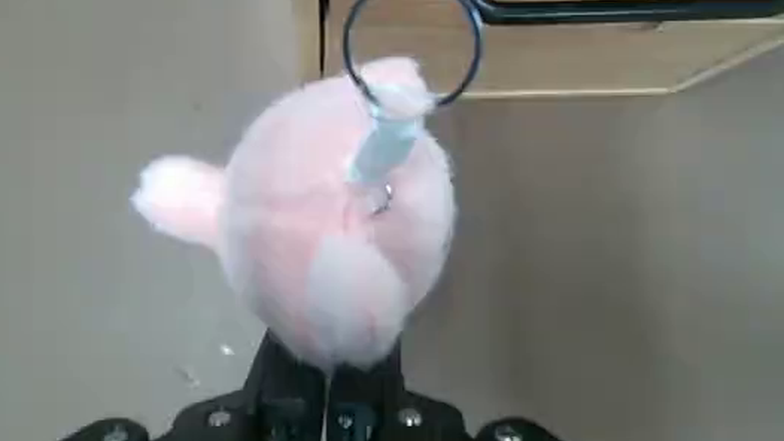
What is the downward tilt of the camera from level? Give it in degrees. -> 83 deg
